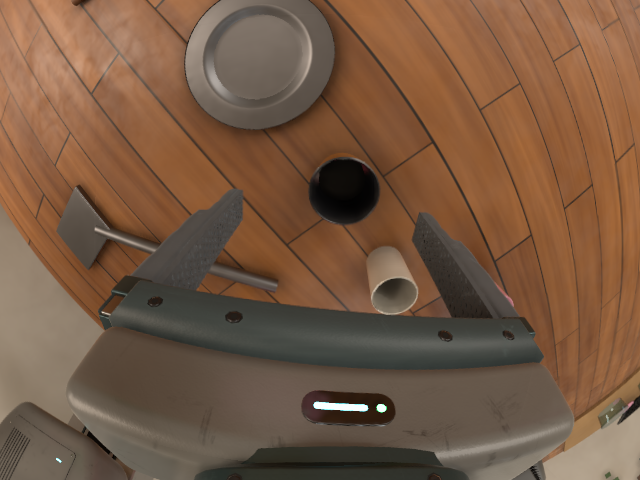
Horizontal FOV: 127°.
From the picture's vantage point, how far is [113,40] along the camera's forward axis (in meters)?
0.196

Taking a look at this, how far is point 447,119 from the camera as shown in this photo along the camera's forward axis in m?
0.235

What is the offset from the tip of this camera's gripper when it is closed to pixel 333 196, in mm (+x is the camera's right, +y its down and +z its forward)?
(5, -22, 57)

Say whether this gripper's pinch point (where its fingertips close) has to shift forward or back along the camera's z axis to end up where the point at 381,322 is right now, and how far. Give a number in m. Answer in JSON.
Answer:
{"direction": "back", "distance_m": 0.131}

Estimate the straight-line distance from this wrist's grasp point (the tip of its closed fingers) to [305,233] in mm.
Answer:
89

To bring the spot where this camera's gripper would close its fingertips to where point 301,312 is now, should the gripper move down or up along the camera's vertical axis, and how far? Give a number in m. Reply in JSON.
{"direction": "down", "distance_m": 0.038}

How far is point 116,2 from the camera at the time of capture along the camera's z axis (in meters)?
0.175

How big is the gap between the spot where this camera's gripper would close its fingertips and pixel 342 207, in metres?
0.050

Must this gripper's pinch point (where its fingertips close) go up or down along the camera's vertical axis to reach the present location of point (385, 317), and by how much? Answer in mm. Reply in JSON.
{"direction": "down", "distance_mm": 40}

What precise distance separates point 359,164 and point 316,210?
63 mm

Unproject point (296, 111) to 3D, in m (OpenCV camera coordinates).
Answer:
(-0.020, -0.110, 0.229)

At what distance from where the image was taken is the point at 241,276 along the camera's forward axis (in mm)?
302

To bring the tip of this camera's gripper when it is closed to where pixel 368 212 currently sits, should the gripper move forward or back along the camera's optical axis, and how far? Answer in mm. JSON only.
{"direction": "forward", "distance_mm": 20}

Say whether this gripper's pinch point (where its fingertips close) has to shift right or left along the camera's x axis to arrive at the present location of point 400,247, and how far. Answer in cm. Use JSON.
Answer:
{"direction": "right", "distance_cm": 7.8}

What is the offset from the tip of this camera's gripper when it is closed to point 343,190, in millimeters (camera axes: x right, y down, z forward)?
(14, -27, 54)

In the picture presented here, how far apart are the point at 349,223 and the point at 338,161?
60 mm

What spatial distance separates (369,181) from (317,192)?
4.6 centimetres

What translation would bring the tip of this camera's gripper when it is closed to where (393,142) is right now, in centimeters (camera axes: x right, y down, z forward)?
(6.0, -7.1, 4.1)

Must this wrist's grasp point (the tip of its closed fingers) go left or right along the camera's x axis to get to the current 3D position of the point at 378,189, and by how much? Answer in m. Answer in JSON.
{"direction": "right", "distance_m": 0.038}

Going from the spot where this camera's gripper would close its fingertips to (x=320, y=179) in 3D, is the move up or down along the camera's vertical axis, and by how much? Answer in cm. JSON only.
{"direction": "up", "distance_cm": 3.7}
